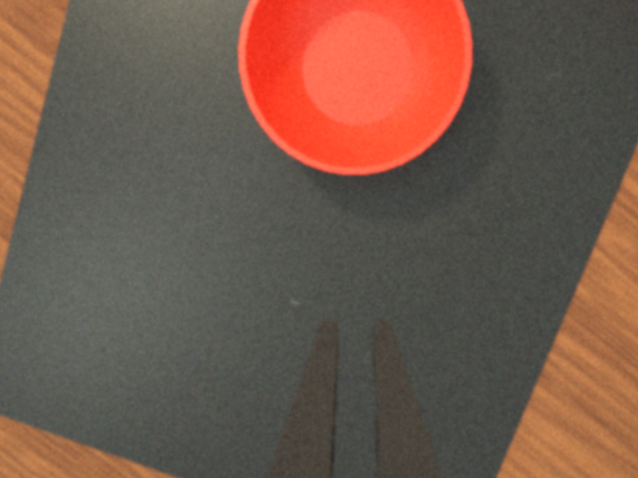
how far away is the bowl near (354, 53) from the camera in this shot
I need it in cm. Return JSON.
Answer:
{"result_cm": 31.5}
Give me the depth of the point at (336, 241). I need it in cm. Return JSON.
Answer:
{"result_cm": 33.3}
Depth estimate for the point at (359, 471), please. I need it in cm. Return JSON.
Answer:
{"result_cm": 34.8}
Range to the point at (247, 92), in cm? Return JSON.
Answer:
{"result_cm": 28.9}
